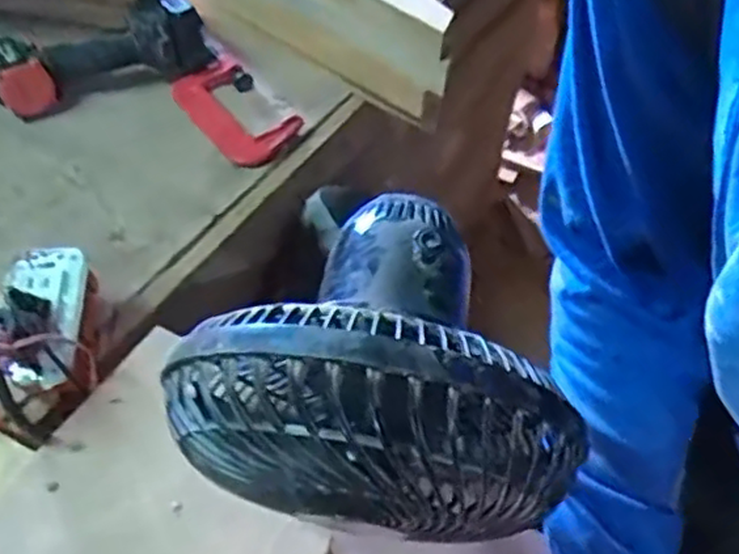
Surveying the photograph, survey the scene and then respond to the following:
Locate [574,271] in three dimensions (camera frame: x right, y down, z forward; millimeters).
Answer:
(118, -3, 427)

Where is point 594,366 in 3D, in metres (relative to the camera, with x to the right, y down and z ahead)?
(0.132, 0.052, 0.433)

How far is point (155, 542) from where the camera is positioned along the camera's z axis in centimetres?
48.5

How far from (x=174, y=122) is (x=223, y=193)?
0.435 ft

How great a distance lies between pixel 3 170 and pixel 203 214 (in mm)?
198

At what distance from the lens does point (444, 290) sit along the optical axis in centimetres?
39.9

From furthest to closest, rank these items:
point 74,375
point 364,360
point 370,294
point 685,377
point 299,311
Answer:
point 74,375 > point 685,377 > point 370,294 > point 299,311 > point 364,360

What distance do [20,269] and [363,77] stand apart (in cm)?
40.1

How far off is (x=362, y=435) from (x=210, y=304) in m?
0.464

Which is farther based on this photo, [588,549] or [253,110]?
[253,110]

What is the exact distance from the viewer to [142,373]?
22.36 inches

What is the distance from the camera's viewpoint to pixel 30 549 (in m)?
0.475

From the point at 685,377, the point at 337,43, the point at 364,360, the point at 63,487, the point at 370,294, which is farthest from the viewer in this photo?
the point at 337,43

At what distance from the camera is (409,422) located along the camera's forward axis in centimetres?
29.7

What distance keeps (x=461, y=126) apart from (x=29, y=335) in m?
0.981

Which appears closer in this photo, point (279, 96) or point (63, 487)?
point (63, 487)

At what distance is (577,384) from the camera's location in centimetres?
43.9

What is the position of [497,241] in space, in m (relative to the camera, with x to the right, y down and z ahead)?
(0.305, -0.084, 1.769)

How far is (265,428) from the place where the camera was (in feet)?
1.005

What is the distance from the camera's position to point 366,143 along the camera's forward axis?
2.920 feet

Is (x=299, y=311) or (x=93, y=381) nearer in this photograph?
(x=299, y=311)

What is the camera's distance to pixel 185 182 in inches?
29.55

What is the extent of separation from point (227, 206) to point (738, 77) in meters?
0.559
